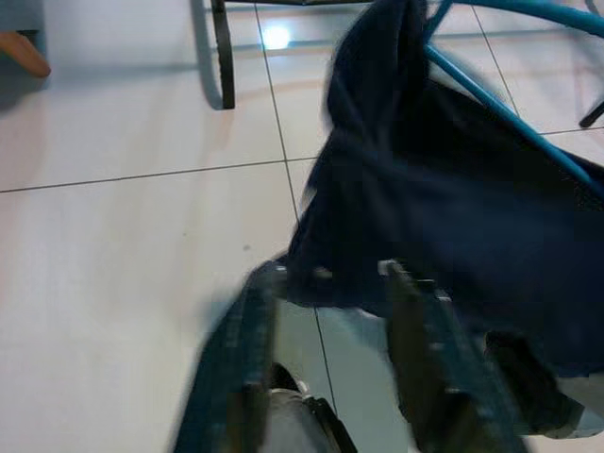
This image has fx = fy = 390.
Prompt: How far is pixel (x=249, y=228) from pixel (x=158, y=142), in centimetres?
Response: I'd say 24.8 centimetres.

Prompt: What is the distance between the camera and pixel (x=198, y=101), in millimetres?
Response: Somewhere near 772 millimetres.

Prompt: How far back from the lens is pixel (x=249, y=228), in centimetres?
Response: 70.1 centimetres or so.

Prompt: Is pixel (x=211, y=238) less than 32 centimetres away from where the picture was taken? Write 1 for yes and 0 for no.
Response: 0

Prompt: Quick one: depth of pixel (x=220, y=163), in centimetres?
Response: I'd estimate 73.4 centimetres.

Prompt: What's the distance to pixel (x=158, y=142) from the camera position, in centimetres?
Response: Roughly 73.2 centimetres.

